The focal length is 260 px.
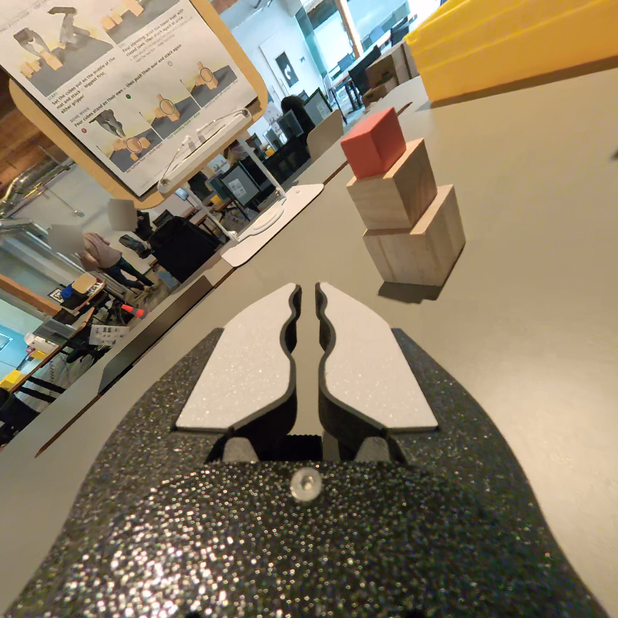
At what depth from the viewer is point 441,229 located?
177 mm

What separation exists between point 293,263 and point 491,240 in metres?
0.22

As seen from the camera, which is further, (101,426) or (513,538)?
(101,426)

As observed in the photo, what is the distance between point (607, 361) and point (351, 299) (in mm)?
120

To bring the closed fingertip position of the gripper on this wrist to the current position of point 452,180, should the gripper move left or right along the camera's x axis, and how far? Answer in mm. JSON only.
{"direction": "right", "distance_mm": 151}

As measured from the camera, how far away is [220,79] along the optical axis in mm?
448

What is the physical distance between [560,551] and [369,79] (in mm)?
3151

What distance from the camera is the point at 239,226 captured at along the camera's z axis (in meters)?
3.93

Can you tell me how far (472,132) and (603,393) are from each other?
326 mm

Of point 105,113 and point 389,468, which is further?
point 105,113

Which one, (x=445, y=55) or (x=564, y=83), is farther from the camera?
(x=445, y=55)

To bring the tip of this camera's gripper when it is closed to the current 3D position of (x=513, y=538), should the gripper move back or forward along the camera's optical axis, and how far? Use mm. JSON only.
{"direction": "back", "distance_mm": 98}

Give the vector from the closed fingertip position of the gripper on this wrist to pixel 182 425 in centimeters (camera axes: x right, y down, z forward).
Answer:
(-3.1, 3.8, -8.0)

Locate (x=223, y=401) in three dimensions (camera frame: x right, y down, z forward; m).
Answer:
(-0.023, 0.025, 0.070)

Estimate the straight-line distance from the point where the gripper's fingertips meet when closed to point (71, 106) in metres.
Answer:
0.52

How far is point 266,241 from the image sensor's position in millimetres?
450

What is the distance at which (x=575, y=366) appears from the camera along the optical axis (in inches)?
4.80

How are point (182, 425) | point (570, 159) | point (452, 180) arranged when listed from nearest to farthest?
1. point (182, 425)
2. point (570, 159)
3. point (452, 180)

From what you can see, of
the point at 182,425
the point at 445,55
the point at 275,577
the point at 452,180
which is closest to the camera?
the point at 275,577

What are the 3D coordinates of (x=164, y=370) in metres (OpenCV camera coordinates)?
(-0.196, 0.084, 0.351)

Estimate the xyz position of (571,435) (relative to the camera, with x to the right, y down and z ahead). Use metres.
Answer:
(0.110, 0.053, 0.109)

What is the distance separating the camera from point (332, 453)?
6.22 inches

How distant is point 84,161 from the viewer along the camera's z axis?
40.9 cm

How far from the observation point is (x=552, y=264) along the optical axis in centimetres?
15.9

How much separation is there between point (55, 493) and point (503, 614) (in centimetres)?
45.0

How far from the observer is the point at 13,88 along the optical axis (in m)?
0.37

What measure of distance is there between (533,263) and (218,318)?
34.0 centimetres
